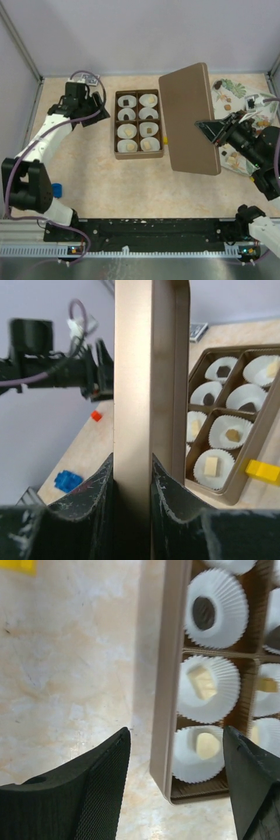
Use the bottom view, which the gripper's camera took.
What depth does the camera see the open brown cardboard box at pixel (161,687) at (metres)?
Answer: 0.270 metres from the camera.
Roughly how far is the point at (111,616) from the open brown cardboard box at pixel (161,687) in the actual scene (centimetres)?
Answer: Straight line: 8.8 centimetres.
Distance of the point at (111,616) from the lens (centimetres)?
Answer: About 25.9 centimetres.
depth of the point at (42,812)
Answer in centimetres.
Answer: 5.5 centimetres, roughly.
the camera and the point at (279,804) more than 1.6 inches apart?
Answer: Yes.
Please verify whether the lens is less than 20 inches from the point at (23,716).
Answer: Yes.
